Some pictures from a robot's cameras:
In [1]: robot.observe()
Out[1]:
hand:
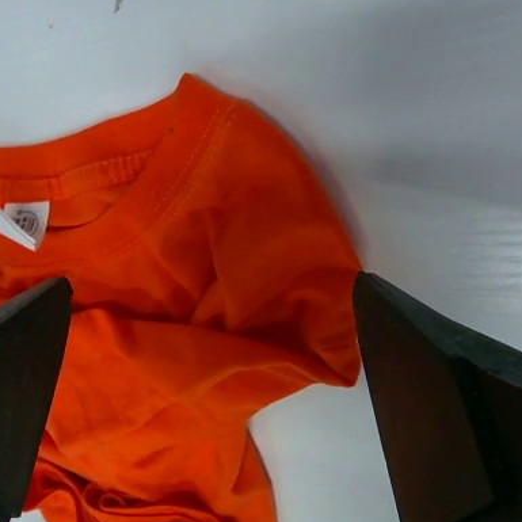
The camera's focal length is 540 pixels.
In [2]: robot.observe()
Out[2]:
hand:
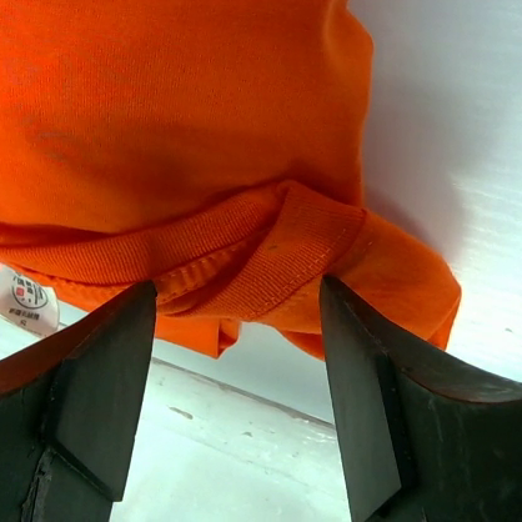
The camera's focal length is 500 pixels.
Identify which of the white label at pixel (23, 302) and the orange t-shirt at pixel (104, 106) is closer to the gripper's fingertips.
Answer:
the orange t-shirt
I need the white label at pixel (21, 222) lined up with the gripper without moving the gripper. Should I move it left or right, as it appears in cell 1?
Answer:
right
